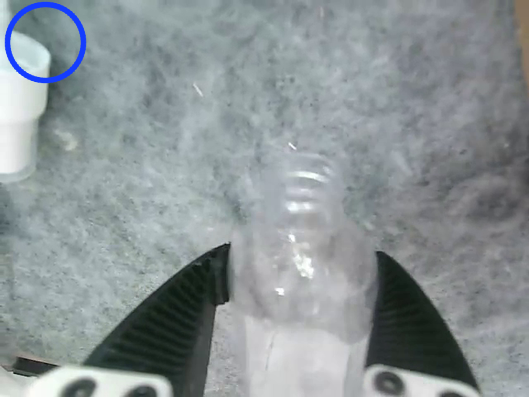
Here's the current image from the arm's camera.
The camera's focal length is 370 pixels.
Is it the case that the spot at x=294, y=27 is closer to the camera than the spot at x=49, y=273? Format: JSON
{"answer": true}
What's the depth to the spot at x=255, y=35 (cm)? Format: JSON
{"answer_cm": 11.2}
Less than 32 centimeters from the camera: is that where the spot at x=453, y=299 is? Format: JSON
{"answer": true}
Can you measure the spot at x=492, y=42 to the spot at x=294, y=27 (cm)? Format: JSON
{"answer_cm": 5.6}
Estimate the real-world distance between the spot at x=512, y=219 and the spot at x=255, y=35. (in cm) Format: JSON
{"answer_cm": 11.1}
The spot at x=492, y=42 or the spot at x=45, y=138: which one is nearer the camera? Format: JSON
{"answer": "spot at x=492, y=42"}
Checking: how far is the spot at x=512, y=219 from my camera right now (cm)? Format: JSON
{"answer_cm": 13.6}
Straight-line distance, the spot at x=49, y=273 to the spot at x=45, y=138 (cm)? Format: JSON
{"answer_cm": 6.7}
